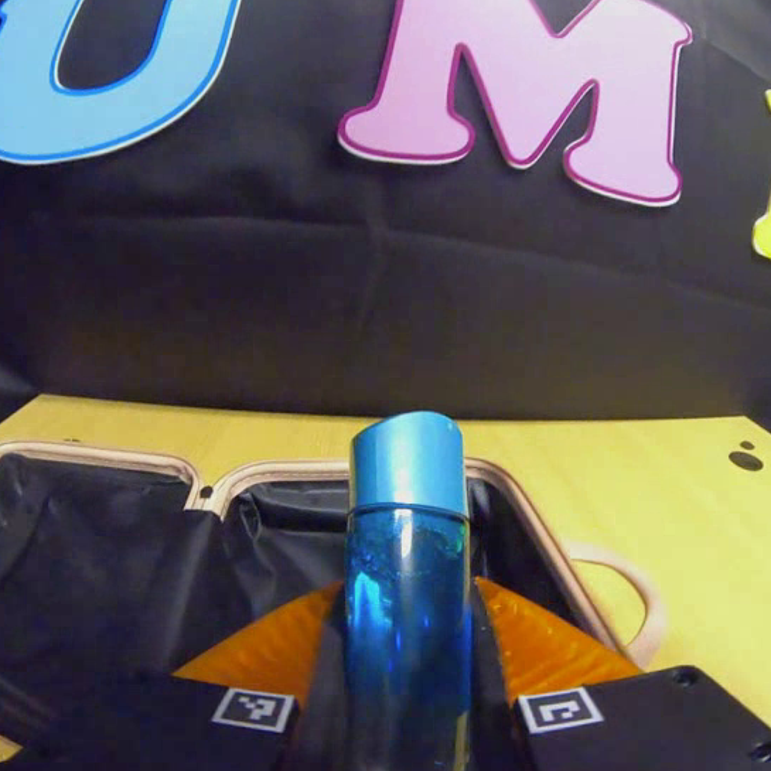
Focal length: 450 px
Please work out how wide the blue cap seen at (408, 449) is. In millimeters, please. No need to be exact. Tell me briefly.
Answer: 34 mm
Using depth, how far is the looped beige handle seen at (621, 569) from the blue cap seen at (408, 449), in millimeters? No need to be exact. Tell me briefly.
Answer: Approximately 320 mm.
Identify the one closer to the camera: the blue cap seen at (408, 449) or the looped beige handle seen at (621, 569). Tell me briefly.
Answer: That's the blue cap.
